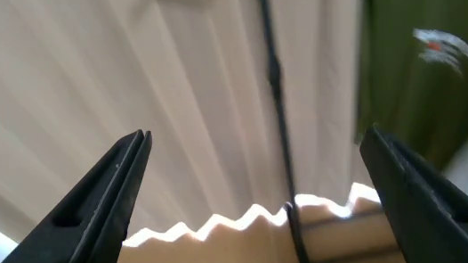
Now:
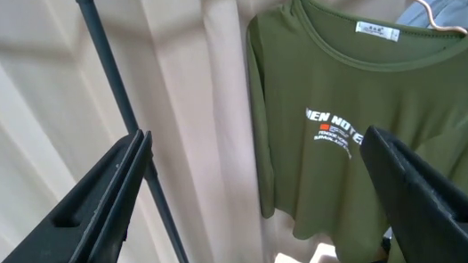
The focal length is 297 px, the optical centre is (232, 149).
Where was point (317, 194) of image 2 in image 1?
[414, 114]
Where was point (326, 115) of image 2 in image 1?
[434, 32]
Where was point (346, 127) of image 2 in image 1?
[456, 43]
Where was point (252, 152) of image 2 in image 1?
[352, 79]
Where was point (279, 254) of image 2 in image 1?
[354, 183]
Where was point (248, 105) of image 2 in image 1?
[356, 32]
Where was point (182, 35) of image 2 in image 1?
out of view
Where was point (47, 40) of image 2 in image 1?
out of view
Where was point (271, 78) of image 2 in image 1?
[380, 4]
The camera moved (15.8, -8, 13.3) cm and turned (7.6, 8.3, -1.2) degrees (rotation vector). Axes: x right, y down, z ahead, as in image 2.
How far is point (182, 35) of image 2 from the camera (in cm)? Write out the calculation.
Same point in image 1: out of view, so can't triangulate
Estimated depth ≈ 60.4 cm
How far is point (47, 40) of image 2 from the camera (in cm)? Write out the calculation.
Same point in image 1: out of view, so can't triangulate
Estimated depth ≈ 55.9 cm
